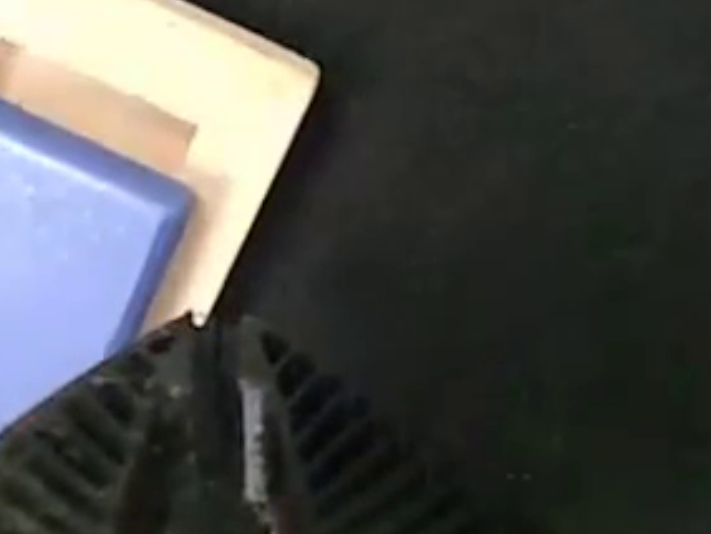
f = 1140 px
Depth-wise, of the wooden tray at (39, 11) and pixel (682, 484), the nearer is the wooden tray at (39, 11).
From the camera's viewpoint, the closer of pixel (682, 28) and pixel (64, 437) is pixel (64, 437).
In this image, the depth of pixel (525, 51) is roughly 129mm.
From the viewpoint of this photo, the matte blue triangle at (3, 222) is 124mm away.
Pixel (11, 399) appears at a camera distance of 132mm.
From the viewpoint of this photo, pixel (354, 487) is 105mm away.
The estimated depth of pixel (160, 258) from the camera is 126mm.
